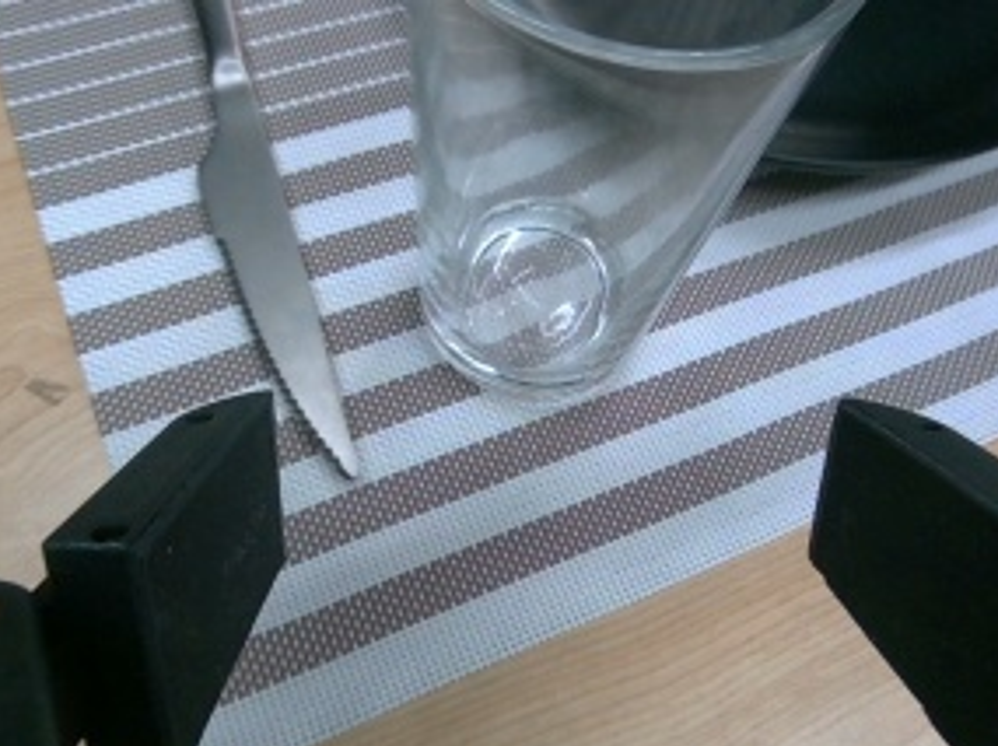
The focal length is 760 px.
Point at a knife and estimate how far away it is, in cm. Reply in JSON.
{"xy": [264, 246], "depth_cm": 19.5}
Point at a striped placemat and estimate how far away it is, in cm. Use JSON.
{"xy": [789, 422], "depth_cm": 19.1}
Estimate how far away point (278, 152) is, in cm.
21.0
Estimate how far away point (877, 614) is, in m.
0.089
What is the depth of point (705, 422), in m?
0.190
